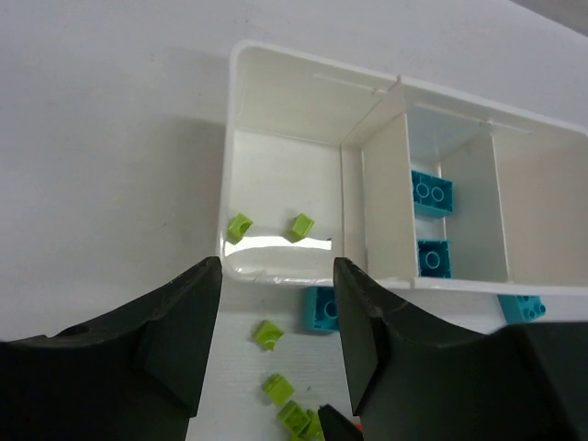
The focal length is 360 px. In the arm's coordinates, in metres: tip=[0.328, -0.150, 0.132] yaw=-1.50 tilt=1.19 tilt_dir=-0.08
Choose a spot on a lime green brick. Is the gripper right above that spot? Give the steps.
Lime green brick: pixel (303, 224)
Spot straight below the gripper: (259, 276)
Error right in the image ≈ 0.053 m
Error up in the image ≈ 0.052 m
Image right, in the arm's axes = (cos(yaw), sin(yaw)) = (cos(-1.50), sin(-1.50)) = (0.071, -0.997)
Image up, in the arm's axes = (-sin(yaw), cos(yaw)) = (0.997, 0.071)
Move = error right × image right + error up × image up = 0.053 × (0.071, -0.997) + 0.052 × (0.997, 0.071) = (0.056, -0.049) m
Goal = tip + move = (0.328, -0.150) + (0.056, -0.049) = (0.384, -0.199) m
Length of the move = √(0.056² + (-0.049)²) = 0.074 m
Lined up (within 0.02 m)? 0.074 ≥ 0.02, so no
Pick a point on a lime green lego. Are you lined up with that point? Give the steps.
Lime green lego: pixel (277, 388)
Spot straight below the gripper: (259, 276)
Error right in the image ≈ 0.032 m
Error up in the image ≈ -0.066 m
Image right, in the arm's axes = (cos(yaw), sin(yaw)) = (cos(-1.50), sin(-1.50)) = (0.071, -0.997)
Image up, in the arm's axes = (-sin(yaw), cos(yaw)) = (0.997, 0.071)
Move = error right × image right + error up × image up = 0.032 × (0.071, -0.997) + (-0.066) × (0.997, 0.071) = (-0.064, -0.037) m
Goal = tip + move = (0.328, -0.150) + (-0.064, -0.037) = (0.264, -0.187) m
Length of the move = √((-0.064)² + (-0.037)²) = 0.074 m
Lined up (within 0.02 m)? 0.074 ≥ 0.02, so no
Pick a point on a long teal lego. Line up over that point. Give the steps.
Long teal lego: pixel (519, 308)
Spot straight below the gripper: (259, 276)
Error right in the image ≈ 0.269 m
Error up in the image ≈ -0.011 m
Image right, in the arm's axes = (cos(yaw), sin(yaw)) = (cos(-1.50), sin(-1.50)) = (0.071, -0.997)
Image up, in the arm's axes = (-sin(yaw), cos(yaw)) = (0.997, 0.071)
Move = error right × image right + error up × image up = 0.269 × (0.071, -0.997) + (-0.011) × (0.997, 0.071) = (0.008, -0.269) m
Goal = tip + move = (0.328, -0.150) + (0.008, -0.269) = (0.336, -0.419) m
Length of the move = √(0.008² + (-0.269)²) = 0.269 m
Lined up before moving (within 0.02 m)? 0.269 ≥ 0.02, so no
